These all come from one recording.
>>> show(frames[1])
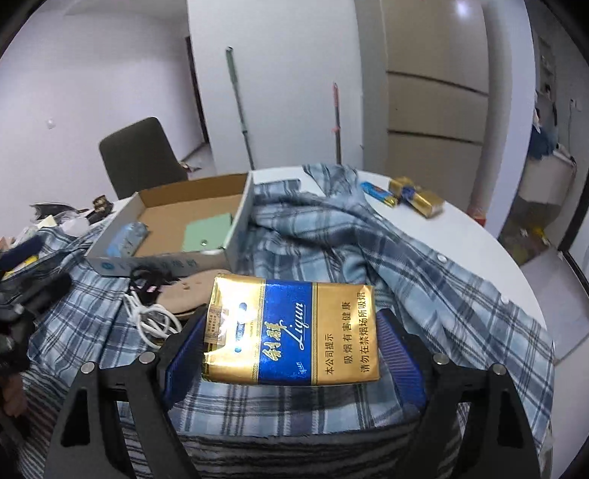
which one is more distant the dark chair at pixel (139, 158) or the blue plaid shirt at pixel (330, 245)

The dark chair

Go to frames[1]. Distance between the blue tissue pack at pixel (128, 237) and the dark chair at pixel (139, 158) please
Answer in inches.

About 35.5 in

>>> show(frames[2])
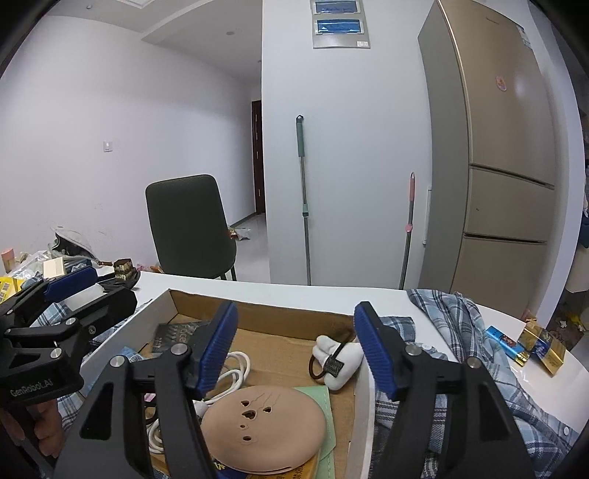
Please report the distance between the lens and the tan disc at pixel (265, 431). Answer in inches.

About 4.1 in

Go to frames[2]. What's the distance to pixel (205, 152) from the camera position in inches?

About 101.2 in

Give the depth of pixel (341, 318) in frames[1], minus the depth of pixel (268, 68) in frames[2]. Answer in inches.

-36.7 in

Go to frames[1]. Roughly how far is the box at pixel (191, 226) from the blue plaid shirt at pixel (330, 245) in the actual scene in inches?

About 8.3 in

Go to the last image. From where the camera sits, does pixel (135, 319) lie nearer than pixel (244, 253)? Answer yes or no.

Yes

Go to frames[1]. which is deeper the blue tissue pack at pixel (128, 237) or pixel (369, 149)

Pixel (369, 149)

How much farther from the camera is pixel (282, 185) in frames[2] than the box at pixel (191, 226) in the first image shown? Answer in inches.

37.6 in

